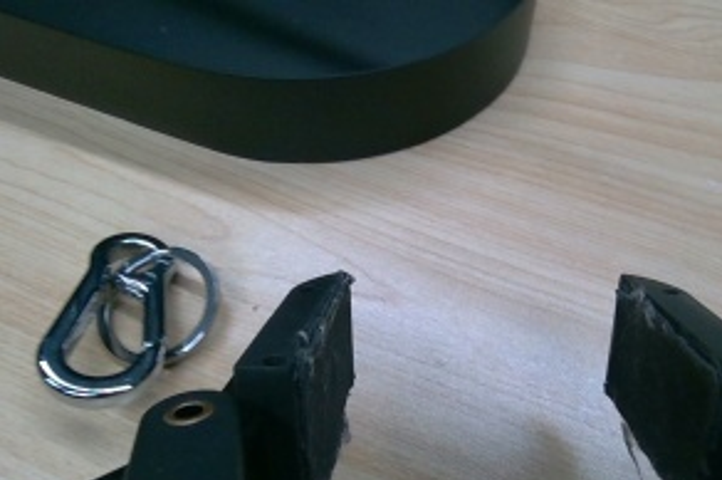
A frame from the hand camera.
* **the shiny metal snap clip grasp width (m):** 0.026
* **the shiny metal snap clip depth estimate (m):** 0.133
